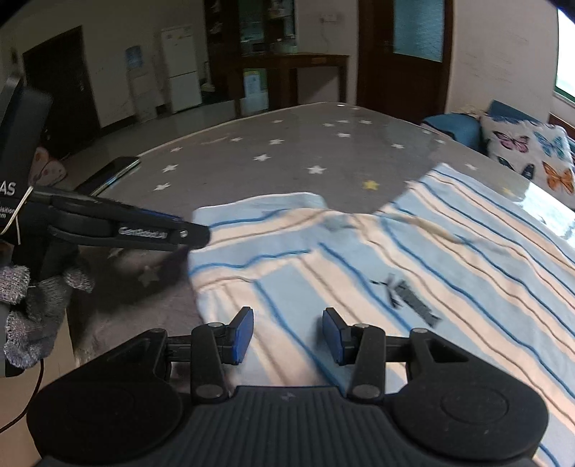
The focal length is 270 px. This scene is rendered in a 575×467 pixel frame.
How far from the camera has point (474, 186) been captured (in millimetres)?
299

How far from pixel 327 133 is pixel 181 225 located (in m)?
0.376

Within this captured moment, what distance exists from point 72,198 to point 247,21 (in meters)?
4.610

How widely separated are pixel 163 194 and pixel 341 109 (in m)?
0.488

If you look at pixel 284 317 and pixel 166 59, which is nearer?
pixel 284 317

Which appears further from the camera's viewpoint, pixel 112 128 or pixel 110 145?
pixel 112 128

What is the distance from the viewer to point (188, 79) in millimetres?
3238

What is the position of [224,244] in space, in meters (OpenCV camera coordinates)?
(-0.052, -0.004, 0.220)

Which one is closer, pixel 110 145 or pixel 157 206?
pixel 157 206

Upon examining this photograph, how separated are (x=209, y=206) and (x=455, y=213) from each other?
0.870 ft

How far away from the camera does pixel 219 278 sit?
190 mm

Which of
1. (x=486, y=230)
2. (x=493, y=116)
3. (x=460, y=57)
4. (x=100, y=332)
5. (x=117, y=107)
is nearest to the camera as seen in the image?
(x=100, y=332)

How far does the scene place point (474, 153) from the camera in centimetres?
41.6

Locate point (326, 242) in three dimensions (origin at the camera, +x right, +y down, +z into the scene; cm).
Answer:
(3.2, -0.6, 22.1)

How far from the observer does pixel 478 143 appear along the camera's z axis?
109.9cm

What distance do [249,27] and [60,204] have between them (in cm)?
459.9

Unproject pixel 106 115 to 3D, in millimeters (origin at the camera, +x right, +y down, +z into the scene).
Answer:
(-2819, -2094, 3100)

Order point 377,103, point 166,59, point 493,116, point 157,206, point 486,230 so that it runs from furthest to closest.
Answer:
point 166,59
point 377,103
point 493,116
point 157,206
point 486,230

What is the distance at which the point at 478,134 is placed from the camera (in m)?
1.070

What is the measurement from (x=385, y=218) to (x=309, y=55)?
207.8 cm

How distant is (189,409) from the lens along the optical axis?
0.050 m

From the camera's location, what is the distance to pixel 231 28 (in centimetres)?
300.4

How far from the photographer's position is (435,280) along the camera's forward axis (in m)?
0.192
